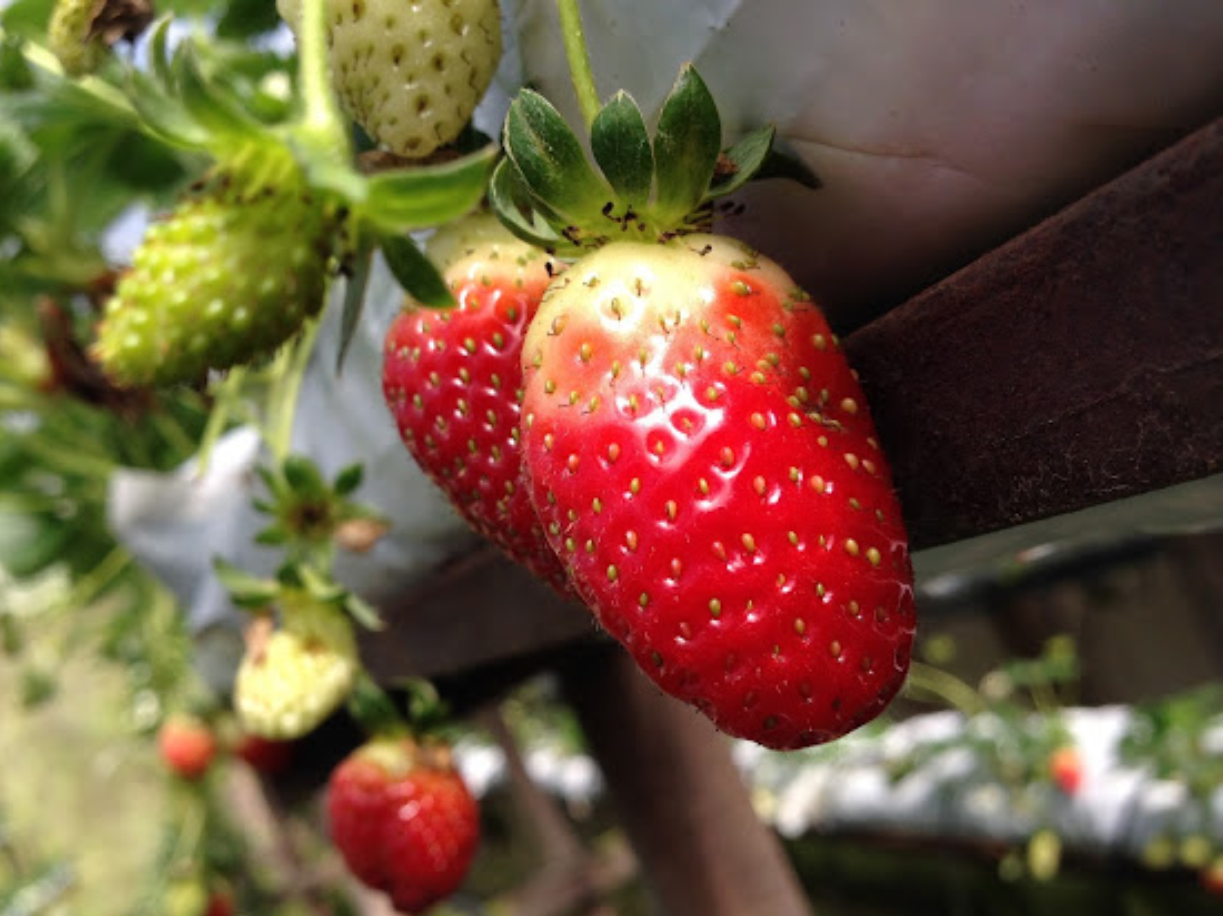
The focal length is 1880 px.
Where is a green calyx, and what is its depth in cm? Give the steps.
Position in the image: (625, 170)
Opposite edges: (492, 187), (794, 158)
Size in the image = sqrt((794 - 492)^2 + (187 - 158)^2) = 303 px
Physical size ≈ 2.7 cm
Distance = focal length * physical size / size in the image = 1880 * 2.7 / 303 = 16.8 cm
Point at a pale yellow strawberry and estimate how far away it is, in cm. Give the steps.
Position in the image: (296, 670)
Opposite edges: (256, 732), (334, 605)
Size in the image = sqrt((334 - 256)^2 + (732 - 605)^2) = 149 px
Physical size ≈ 2.3 cm
Distance = focal length * physical size / size in the image = 1880 * 2.3 / 149 = 29.0 cm
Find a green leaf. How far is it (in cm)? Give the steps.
Position in the image: (683, 147)
Opposite edges: (670, 227), (694, 70)
Size in the image = sqrt((694 - 670)^2 + (227 - 70)^2) = 159 px
Physical size ≈ 1.4 cm
Distance = focal length * physical size / size in the image = 1880 * 1.4 / 159 = 16.6 cm
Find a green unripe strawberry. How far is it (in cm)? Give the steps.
Position in the image: (219, 283)
Opposite edges: (103, 365), (332, 205)
Size in the image = sqrt((332 - 103)^2 + (365 - 205)^2) = 279 px
Physical size ≈ 2.8 cm
Distance = focal length * physical size / size in the image = 1880 * 2.8 / 279 = 18.9 cm
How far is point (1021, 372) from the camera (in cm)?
15.7
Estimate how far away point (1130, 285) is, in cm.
14.4
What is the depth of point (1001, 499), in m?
0.164
